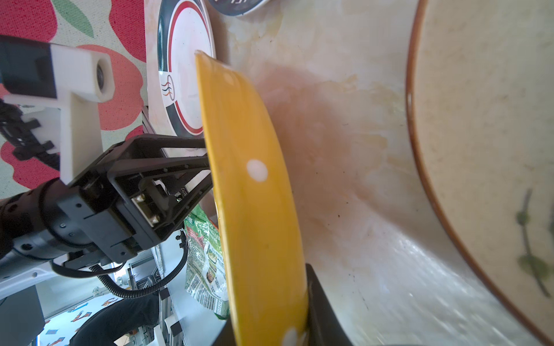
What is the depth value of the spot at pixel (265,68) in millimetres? ~152 millimeters
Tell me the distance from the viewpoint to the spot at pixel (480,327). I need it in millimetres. ~86 millimeters
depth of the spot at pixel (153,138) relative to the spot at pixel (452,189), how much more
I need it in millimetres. ~84 millimeters
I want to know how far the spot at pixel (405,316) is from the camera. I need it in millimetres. ~108 millimeters
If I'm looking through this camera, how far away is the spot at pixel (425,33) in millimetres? ~83 millimeters
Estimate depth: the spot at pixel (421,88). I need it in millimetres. ~86 millimeters
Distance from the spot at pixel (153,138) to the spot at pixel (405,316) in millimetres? ~216 millimeters
